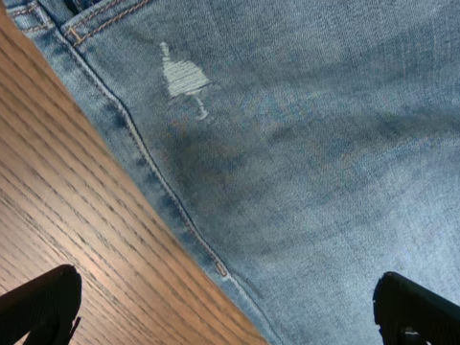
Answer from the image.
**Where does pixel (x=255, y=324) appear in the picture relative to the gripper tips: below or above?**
below

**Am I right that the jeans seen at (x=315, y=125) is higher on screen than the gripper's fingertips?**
yes

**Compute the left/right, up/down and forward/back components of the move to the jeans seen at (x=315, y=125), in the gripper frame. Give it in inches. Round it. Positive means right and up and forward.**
[2, 1, 3]

